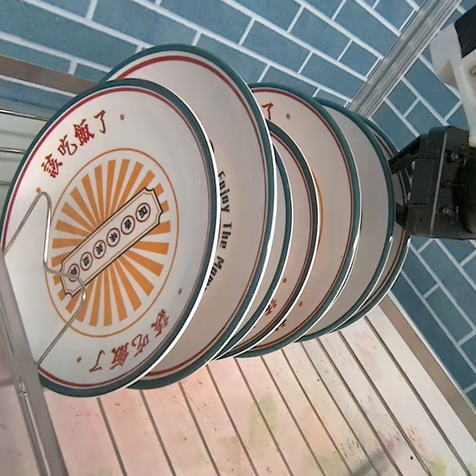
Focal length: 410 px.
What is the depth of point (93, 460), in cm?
26.7
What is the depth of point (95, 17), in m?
0.433
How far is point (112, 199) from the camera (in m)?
0.264
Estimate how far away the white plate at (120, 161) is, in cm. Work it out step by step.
Physical size ≈ 17.8 cm
Opposite edges: (81, 95), (149, 368)
Size in the image = √((149 - 81)² + (368 - 95)²) = 281 px
Depth = focal length × physical size / size in the image = 410 × 17.8 / 281 = 26.0 cm
